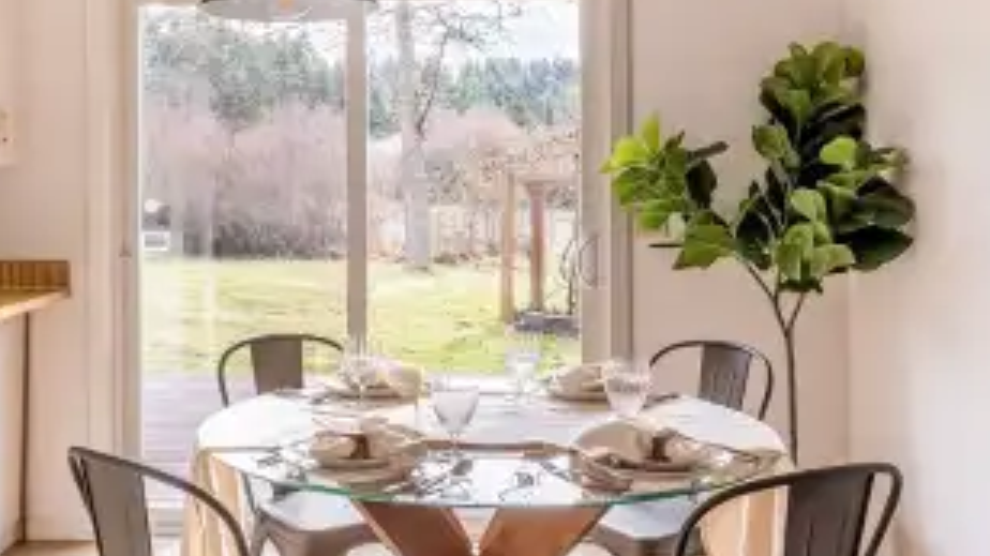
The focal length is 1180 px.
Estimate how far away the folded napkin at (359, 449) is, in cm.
213.5
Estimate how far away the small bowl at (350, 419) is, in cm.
249.4
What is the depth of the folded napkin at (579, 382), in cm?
277.5
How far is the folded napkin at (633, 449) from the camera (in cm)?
213.7
